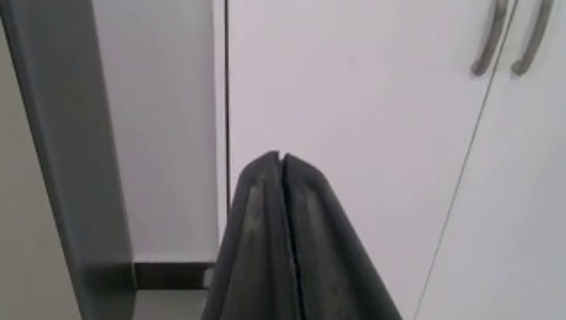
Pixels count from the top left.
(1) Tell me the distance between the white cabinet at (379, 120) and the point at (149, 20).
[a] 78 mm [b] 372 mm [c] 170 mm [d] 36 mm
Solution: b
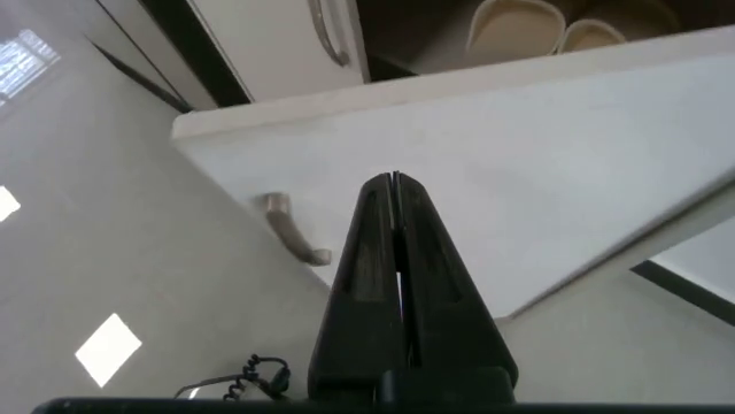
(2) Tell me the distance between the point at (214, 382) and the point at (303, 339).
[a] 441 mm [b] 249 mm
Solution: b
